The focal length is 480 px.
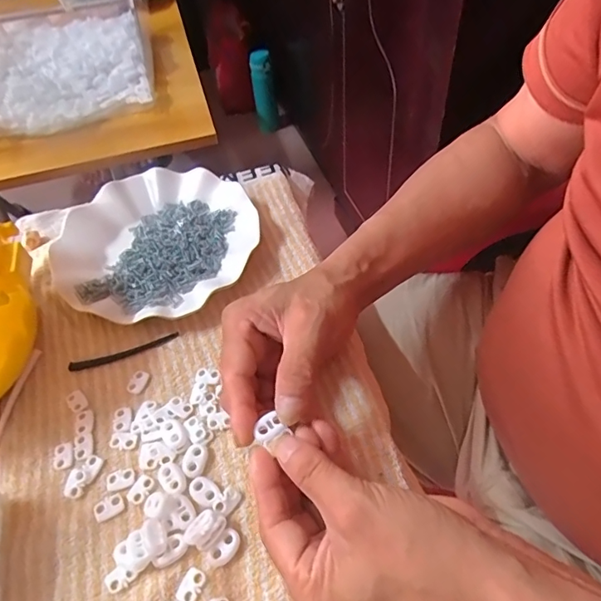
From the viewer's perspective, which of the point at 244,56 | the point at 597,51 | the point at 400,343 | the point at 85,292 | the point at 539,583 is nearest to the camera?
the point at 539,583

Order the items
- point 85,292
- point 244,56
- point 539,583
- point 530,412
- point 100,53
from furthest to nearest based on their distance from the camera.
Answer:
point 244,56, point 100,53, point 85,292, point 530,412, point 539,583

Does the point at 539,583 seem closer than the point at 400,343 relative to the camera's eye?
Yes

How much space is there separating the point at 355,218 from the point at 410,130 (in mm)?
408

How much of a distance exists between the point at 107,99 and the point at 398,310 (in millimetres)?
468

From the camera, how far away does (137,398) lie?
35.7 cm

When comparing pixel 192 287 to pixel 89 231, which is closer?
pixel 192 287

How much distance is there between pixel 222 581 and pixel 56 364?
20.8cm

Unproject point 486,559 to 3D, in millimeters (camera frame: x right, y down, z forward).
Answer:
(82, 115, 213)

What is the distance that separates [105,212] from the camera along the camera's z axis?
47.8 cm

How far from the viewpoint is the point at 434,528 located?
21.8 cm

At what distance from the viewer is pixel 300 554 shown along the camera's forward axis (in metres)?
0.241

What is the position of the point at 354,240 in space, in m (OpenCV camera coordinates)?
(0.040, -0.045, 0.359)

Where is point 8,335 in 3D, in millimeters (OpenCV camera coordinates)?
(-206, 25, 338)

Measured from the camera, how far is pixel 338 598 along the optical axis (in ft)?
0.732

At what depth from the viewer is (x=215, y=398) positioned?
13.88 inches

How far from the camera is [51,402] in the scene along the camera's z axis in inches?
14.16

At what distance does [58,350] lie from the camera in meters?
0.383

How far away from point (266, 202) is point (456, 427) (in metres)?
0.283

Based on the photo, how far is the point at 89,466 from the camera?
0.327 m

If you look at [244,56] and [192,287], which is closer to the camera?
[192,287]

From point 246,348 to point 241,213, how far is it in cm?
19.3

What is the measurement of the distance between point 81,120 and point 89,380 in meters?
0.371
